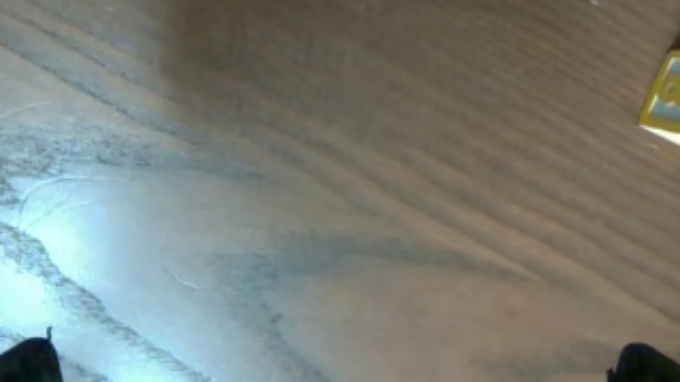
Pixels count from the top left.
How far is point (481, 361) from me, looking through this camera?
Roughly 26 centimeters from the viewpoint.
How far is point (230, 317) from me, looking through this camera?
Roughly 23 centimeters from the viewpoint.
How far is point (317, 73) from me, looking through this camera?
Roughly 22 centimeters from the viewpoint.
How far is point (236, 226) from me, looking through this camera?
Roughly 23 centimeters from the viewpoint.
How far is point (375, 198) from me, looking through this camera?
Roughly 23 centimeters from the viewpoint.
